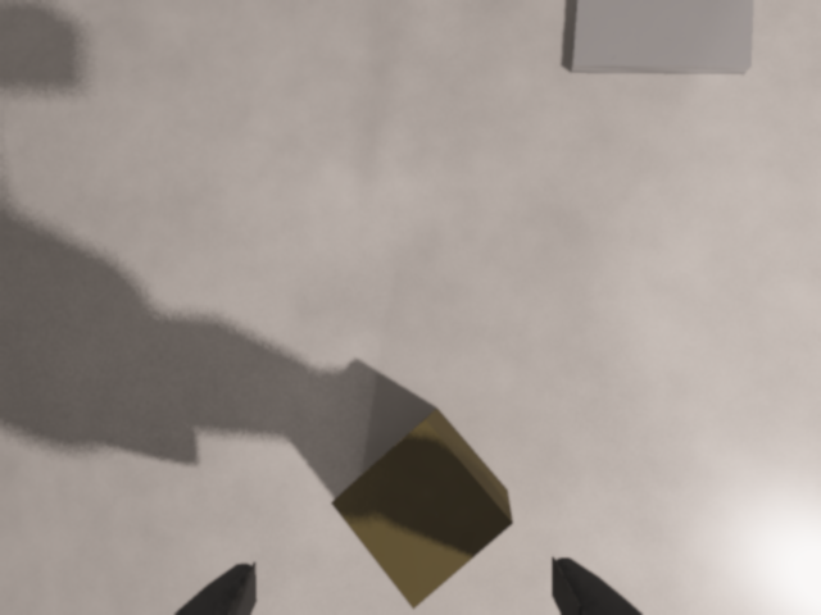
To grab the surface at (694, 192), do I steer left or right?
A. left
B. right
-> B
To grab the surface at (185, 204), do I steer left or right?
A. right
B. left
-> B
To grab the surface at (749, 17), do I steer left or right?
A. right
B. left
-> A
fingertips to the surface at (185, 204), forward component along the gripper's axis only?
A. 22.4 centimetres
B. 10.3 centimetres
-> B
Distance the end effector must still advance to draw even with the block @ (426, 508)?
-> 1.6 centimetres.
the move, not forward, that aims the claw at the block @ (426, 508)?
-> 0.8 centimetres to the right / 1.7 centimetres up.
